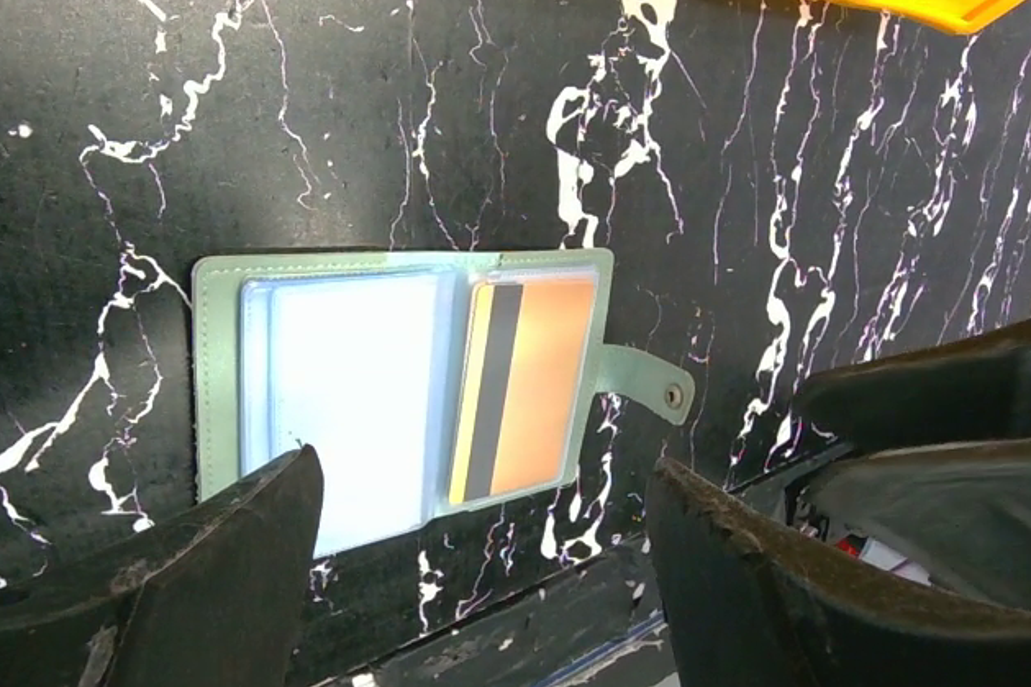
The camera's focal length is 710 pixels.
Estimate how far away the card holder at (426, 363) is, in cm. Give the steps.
Real size ≈ 17.4 cm
Opposite edges: (197, 407), (692, 393)
Size in pixels = √((692 - 197)² + (407 - 393)²) = 495 px
Depth = focal length × real size / size in pixels = 710 × 17.4 / 495 = 25.0 cm
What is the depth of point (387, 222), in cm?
22.2
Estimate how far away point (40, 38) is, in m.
0.156
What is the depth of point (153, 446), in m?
0.204
